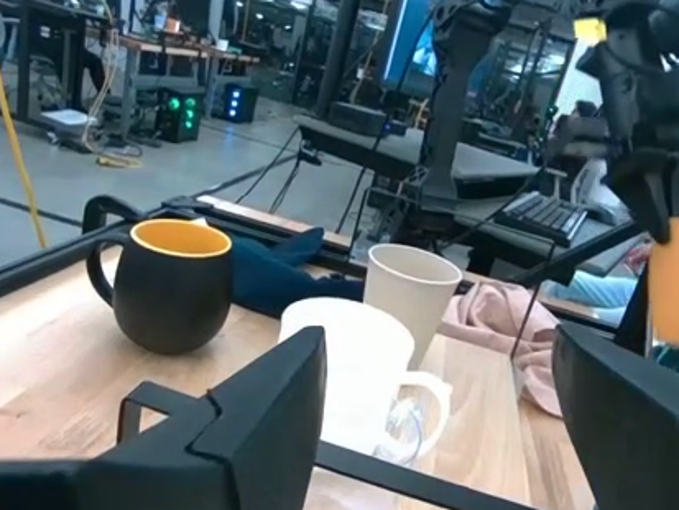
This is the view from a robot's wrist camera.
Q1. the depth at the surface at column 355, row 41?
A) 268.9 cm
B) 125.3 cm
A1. B

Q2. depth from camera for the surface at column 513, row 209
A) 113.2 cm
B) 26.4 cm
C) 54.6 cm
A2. A

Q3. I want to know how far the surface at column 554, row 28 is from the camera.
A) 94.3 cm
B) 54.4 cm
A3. B

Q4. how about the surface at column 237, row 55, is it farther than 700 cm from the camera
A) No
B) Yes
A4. A

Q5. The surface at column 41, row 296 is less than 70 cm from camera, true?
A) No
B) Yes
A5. B

